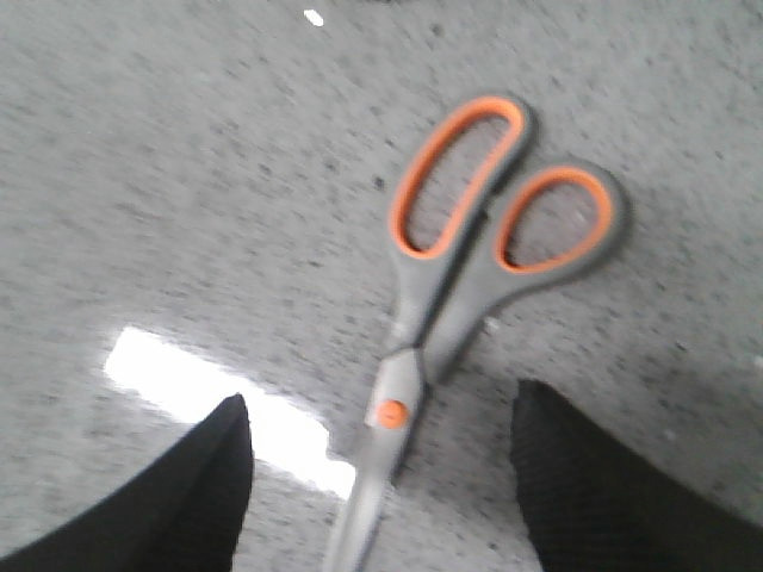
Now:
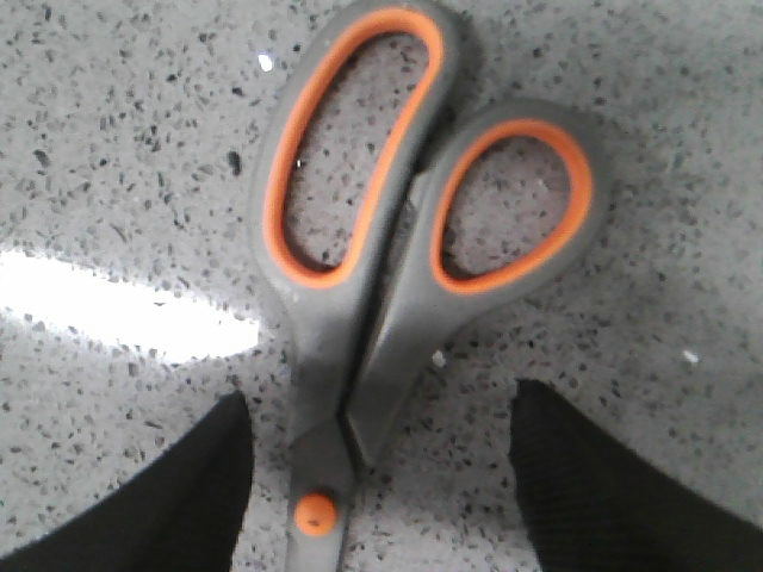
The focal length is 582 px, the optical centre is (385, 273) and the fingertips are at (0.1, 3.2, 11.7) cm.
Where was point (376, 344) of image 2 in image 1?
[448, 301]
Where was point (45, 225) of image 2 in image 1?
[259, 209]
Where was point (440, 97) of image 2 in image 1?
[515, 151]
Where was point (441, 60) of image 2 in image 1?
[519, 129]
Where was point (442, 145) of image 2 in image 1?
[513, 182]
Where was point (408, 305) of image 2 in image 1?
[474, 277]
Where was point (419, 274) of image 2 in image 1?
[484, 258]
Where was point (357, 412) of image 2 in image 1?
[428, 349]
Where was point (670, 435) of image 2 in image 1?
[660, 404]
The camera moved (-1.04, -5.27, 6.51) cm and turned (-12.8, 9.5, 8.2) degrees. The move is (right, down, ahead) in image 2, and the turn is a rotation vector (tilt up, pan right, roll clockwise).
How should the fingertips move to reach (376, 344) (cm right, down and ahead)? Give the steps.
Match in image 1: (448, 301)
Lens distortion: small
With the camera's turn undone = (448, 301) rotated by (12.8, -9.5, -8.2) degrees = (345, 168)
Disparity in y = 168 - 344 = -176 px
Pixels from centre = 168 - 273 = -105 px
Depth = (focal length * move down - pixels from centre * move ahead) / disparity = (582 * (-5.27) - (-105) * 6.51) / (-176) = (-3067.14 - (-683.55)) / (-176) = -2383.59 / (-176) = 13.5 cm
Right of the camera = (x - centre x) * depth / focal length = (376 - 385) * 13.5 / 582 = -0.2 cm
Down from the camera = (y - centre y) * depth / focal length = (344 - 273) * 13.5 / 582 = 1.6 cm
From the fingertips = (right, down, depth) - fingertips = (-0.2, 1.6, 13.5) - (0.1, 3.2, 11.7) = (-0.3, -1.6, 1.8) cm
Between the fingers? no
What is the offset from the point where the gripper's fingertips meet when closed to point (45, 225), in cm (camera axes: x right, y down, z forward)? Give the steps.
Match in image 1: (259, 209)
Lens distortion: small
With the camera's turn undone = (259, 209) rotated by (12.8, -9.5, -8.2) degrees = (125, 93)
Disparity in y = 93 - 225 = -132 px
Pixels from centre = 93 - 273 = -180 px
Depth = (focal length * move down - pixels from centre * move ahead) / disparity = (582 * (-5.27) - (-180) * 6.51) / (-132) = (-3067.14 - (-1171.8)) / (-132) = -1895.34 / (-132) = 14.4 cm
Right of the camera = (x - centre x) * depth / focal length = (45 - 385) * 14.4 / 582 = -8.4 cm
Down from the camera = (y - centre y) * depth / focal length = (225 - 273) * 14.4 / 582 = -1.2 cm
From the fingertips = (right, down, depth) - fingertips = (-8.4, -1.2, 14.4) - (0.1, 3.2, 11.7) = (-8.5, -4.4, 2.7) cm
Between the fingers? no
